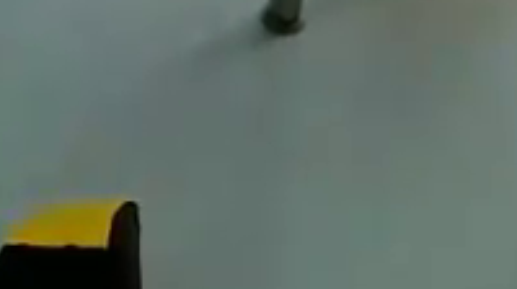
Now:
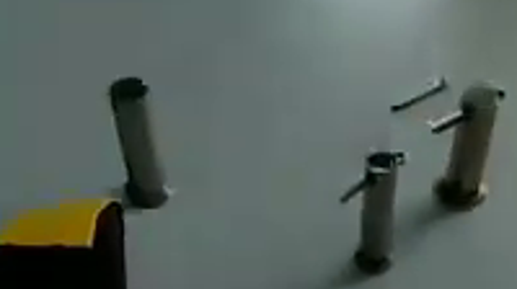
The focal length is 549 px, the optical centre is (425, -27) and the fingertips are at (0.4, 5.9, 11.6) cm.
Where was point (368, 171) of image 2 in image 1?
out of view
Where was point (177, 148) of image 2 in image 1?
out of view
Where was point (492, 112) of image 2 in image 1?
out of view
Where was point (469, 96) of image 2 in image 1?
out of view
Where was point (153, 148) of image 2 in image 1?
out of view
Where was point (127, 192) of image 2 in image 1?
out of view
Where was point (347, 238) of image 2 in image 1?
out of view
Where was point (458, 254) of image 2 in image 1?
[386, 23]
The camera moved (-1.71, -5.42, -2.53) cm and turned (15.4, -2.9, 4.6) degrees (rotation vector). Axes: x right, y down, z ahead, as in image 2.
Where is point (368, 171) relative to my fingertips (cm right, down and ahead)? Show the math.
Same point in image 1: out of view, so can't triangulate
Depth ≈ 20.8 cm
Right of the camera ≈ -2.3 cm
Down from the camera ≈ 7.9 cm
Offset = (right, down, depth) − fingertips = (-2.3, 7.9, 20.8) − (0.4, 5.9, 11.6) = (-2.7, 2.0, 9.2) cm
Would the fingertips close on that exact spot? no
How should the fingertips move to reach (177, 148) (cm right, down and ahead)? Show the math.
Same point in image 1: out of view, so can't triangulate
Depth ≈ 27.7 cm
Right of the camera ≈ -14.1 cm
Down from the camera ≈ 9.9 cm
Offset = (right, down, depth) − fingertips = (-14.1, 9.9, 27.7) − (0.4, 5.9, 11.6) = (-14.5, 4.0, 16.1) cm
Would the fingertips close on that exact spot? no
